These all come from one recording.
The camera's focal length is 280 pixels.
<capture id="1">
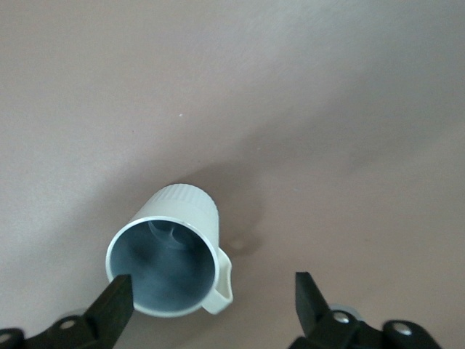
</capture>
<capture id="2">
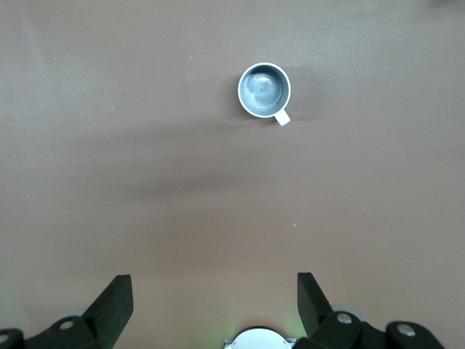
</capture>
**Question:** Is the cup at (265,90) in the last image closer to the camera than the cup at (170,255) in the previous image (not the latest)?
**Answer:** no

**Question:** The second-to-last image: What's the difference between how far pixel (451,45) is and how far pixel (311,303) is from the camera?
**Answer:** 13 centimeters

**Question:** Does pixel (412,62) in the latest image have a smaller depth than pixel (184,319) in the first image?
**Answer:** no

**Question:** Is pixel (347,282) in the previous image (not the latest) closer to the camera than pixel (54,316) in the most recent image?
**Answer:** yes

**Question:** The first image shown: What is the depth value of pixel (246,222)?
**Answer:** 29 centimeters

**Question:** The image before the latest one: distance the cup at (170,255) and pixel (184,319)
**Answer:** 11 centimeters

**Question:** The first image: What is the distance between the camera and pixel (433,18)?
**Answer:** 24 centimeters

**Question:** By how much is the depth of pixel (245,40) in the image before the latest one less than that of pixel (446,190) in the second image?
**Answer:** 31 centimeters

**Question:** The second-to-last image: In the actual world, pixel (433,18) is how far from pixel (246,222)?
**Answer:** 25 centimeters

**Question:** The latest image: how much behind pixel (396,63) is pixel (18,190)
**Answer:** 14 centimeters

